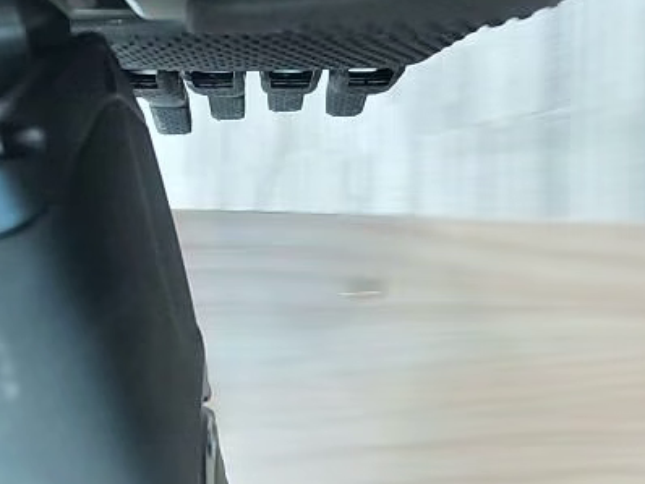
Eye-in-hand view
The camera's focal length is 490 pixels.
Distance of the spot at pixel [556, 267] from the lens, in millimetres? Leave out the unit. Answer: 192
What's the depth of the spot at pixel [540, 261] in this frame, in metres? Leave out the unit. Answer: 0.188
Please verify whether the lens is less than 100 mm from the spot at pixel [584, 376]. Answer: No
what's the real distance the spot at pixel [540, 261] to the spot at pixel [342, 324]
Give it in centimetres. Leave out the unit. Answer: 8.5
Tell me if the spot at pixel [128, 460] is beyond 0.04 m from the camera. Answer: Yes
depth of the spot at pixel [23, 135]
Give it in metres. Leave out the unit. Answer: 0.042
